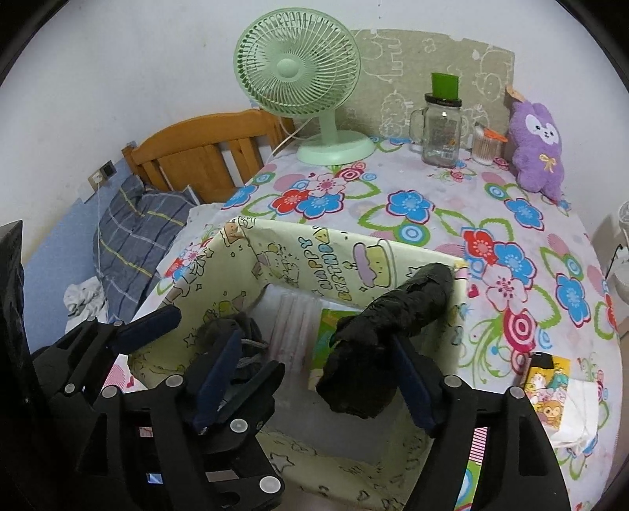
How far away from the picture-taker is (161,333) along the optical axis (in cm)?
13.9

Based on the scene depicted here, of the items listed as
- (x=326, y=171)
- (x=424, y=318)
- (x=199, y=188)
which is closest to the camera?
(x=424, y=318)

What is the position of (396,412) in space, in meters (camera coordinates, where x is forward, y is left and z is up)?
(0.160, -0.067, -0.114)

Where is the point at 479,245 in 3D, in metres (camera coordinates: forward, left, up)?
(0.260, -0.217, 0.031)

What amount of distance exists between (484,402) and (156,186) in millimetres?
1323

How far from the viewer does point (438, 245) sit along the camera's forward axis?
0.892 ft

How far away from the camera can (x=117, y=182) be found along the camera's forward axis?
2.899 ft

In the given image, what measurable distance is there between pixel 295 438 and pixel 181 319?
0.132 meters

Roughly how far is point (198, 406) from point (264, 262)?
0.578 feet

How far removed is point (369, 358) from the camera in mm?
102

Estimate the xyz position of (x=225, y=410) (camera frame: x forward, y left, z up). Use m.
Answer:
(0.081, 0.035, -0.057)

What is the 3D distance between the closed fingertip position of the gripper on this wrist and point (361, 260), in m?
0.070

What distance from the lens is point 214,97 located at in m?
0.559

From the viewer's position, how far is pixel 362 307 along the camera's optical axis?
20.9 cm

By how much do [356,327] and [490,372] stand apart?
0.564ft

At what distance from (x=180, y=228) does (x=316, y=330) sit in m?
0.757

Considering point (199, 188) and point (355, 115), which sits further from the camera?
point (199, 188)

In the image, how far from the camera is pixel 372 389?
0.345 feet

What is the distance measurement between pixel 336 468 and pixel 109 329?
155 mm

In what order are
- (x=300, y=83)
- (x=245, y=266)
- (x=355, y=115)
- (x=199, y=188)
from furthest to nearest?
1. (x=199, y=188)
2. (x=355, y=115)
3. (x=300, y=83)
4. (x=245, y=266)

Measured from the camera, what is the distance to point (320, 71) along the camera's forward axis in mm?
278

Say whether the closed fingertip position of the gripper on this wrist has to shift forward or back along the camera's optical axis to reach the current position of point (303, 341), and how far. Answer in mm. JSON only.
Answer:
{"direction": "forward", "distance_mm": 70}

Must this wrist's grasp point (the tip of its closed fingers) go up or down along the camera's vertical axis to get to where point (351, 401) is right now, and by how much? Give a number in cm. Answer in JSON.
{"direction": "down", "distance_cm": 2.8}

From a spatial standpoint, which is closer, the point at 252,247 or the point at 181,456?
the point at 181,456

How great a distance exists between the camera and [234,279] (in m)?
0.217

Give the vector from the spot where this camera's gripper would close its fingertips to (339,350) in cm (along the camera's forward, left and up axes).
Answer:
(-2.7, -1.1, 0.1)

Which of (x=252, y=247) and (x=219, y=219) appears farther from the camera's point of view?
(x=219, y=219)
